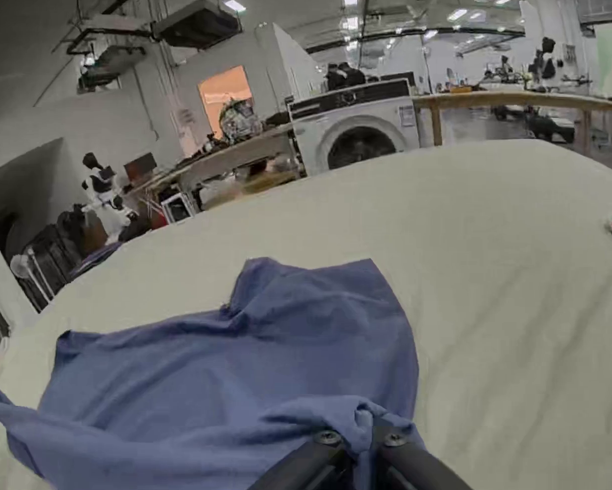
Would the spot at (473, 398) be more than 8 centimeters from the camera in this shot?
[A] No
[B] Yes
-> [B]
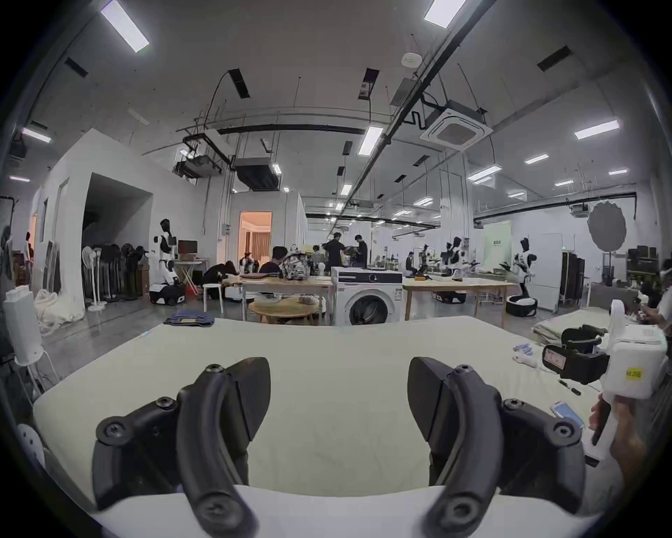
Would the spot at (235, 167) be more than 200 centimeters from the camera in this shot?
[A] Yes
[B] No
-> [A]
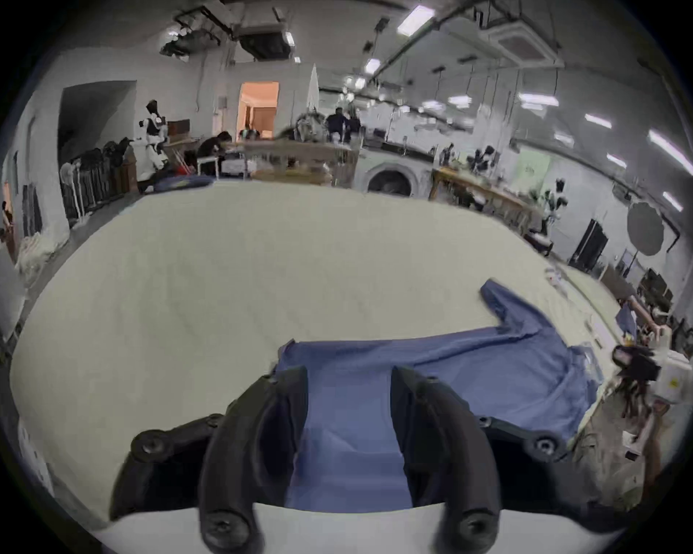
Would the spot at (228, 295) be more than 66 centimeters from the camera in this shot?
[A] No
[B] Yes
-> [A]
